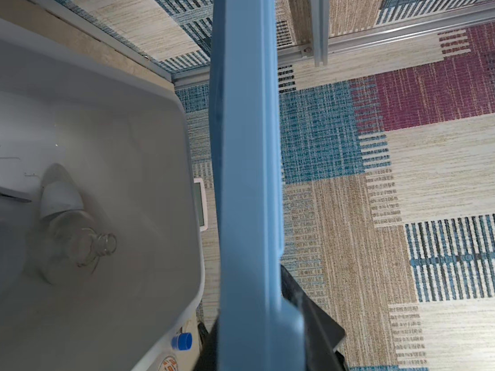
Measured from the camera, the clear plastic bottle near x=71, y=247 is 32.4 centimetres away.
